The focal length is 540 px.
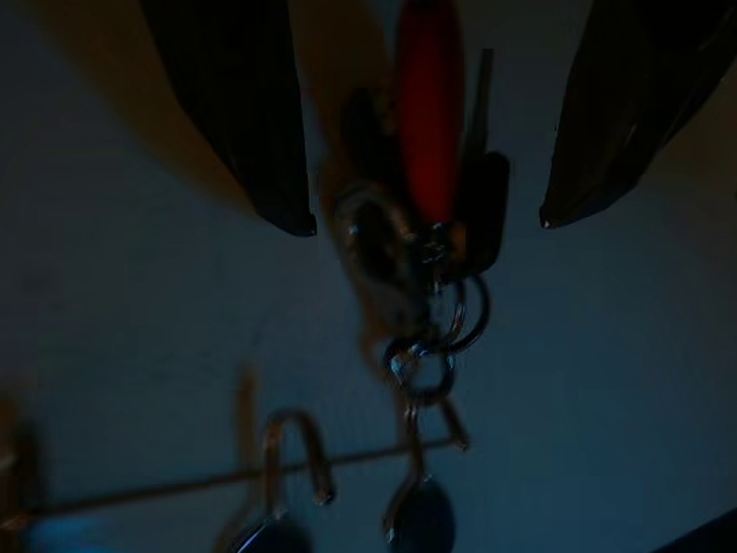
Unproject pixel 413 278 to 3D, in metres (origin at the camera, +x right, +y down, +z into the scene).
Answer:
(0.010, 0.000, 0.117)

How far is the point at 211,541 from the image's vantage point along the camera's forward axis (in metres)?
0.099

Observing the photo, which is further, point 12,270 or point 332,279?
point 332,279

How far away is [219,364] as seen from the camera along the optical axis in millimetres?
105

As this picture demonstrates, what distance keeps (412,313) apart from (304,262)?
0.026 metres

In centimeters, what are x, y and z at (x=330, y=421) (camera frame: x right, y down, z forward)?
(-0.8, 3.2, 11.6)

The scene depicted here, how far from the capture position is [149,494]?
3.73 inches

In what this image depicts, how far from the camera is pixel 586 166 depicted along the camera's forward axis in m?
0.092

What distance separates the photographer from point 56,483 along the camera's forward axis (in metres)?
0.087

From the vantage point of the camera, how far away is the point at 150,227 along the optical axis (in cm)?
9.9

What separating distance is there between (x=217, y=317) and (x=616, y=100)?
0.080 m

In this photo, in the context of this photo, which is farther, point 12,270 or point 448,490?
point 448,490

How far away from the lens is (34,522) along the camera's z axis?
0.276 feet

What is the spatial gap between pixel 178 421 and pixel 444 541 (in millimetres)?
74

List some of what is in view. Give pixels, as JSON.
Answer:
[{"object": "red fob", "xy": [431, 86]}]

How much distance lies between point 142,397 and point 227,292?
2.5 cm

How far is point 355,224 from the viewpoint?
11.5cm

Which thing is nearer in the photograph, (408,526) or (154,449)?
(154,449)
